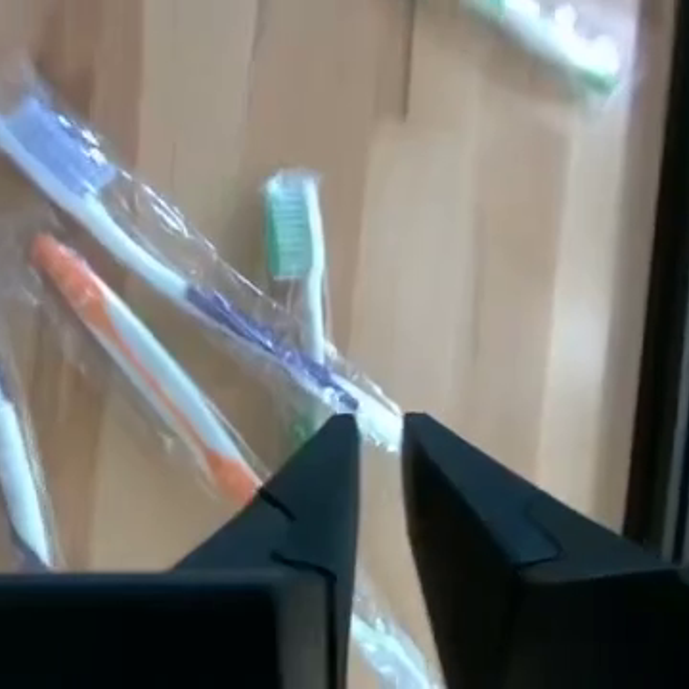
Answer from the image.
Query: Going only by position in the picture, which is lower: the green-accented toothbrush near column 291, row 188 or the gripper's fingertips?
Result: The gripper's fingertips.
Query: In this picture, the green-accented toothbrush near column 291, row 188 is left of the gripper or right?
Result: Left.
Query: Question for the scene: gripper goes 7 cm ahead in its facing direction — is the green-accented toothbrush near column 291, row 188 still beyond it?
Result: Yes.
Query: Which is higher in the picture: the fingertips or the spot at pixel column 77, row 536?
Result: The fingertips.
